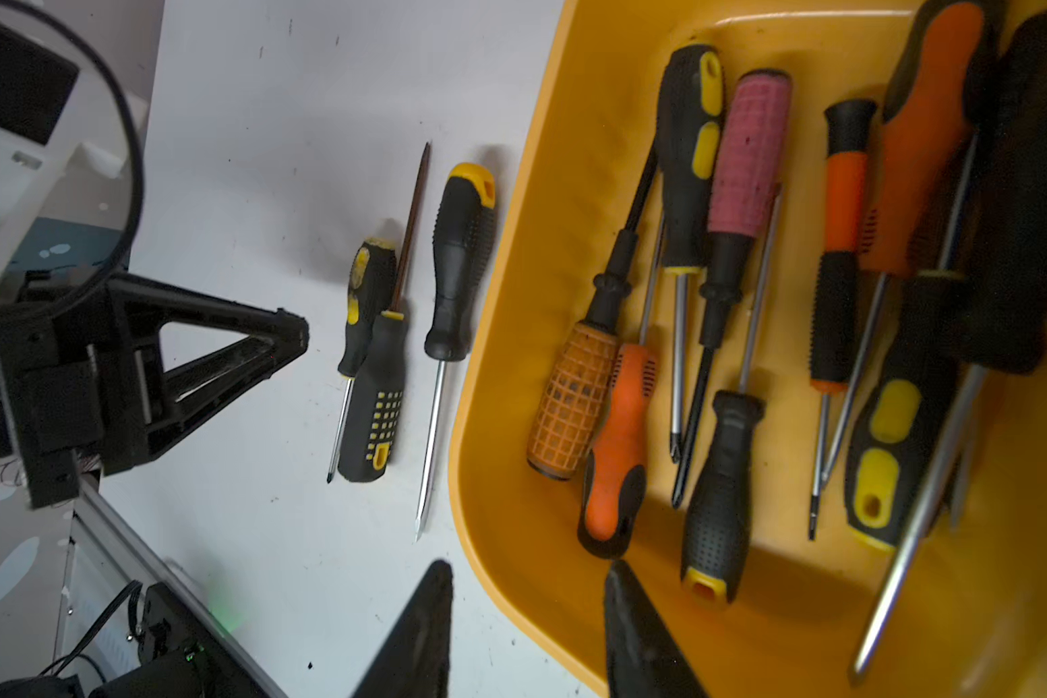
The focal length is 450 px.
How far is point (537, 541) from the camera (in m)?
0.180
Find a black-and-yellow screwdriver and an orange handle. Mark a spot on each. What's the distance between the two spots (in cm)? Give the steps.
Black-and-yellow screwdriver: at (373, 409), depth ≈ 25.3 cm
Orange handle: at (615, 466), depth ≈ 18.1 cm
Offset across the image ≈ 12.0 cm
Depth offset = 25.3 - 18.1 = 7.2 cm
Distance = sqrt(offset across the image^2 + depth offset^2) = sqrt(12.0^2 + 7.2^2) = 14.0 cm
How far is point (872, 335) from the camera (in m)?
0.155
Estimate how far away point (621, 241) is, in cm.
19.6
